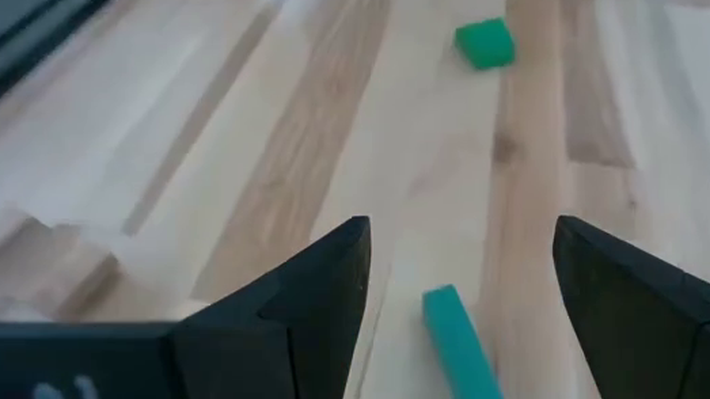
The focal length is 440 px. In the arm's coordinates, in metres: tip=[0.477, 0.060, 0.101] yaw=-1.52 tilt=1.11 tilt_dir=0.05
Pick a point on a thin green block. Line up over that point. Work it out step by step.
Thin green block: at (469, 375)
Going straight down, the gripper lands at: (448, 349)
Offset right in the picture: about 0.008 m
Offset up in the picture: about -0.009 m
Picture right, in the arm's axes = (cos(yaw), sin(yaw)) = (cos(-1.52), sin(-1.52)) = (0.051, -0.999)
Picture up, in the arm's axes = (-sin(yaw), cos(yaw)) = (0.999, 0.051)
Move = offset right * picture right + offset up * picture up = 0.008 * (0.051, -0.999) + (-0.009) * (0.999, 0.051) = (-0.009, -0.008) m
New position = tip + move = (0.477, 0.060) + (-0.009, -0.008) = (0.468, 0.052) m
Distance to move = sqrt((-0.009)^2 + (-0.008)^2) = 0.012 m
Lined up to begin with (within 0.02 m)? 0.012 < 0.02, so yes
